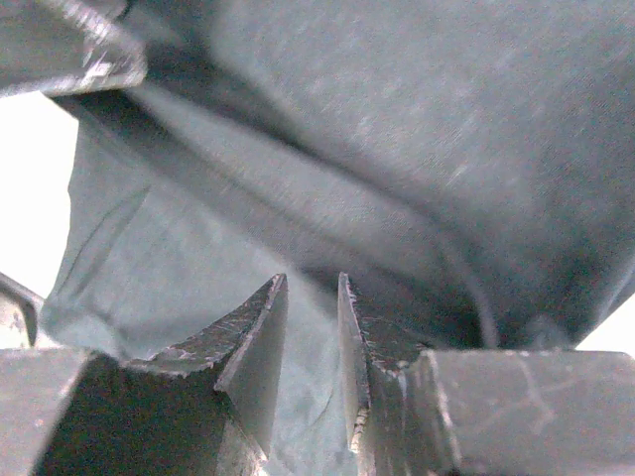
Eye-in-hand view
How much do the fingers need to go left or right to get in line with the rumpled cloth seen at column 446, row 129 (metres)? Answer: right: 0.047
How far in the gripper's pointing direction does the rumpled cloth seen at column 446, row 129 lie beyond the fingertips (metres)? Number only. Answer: 0.034
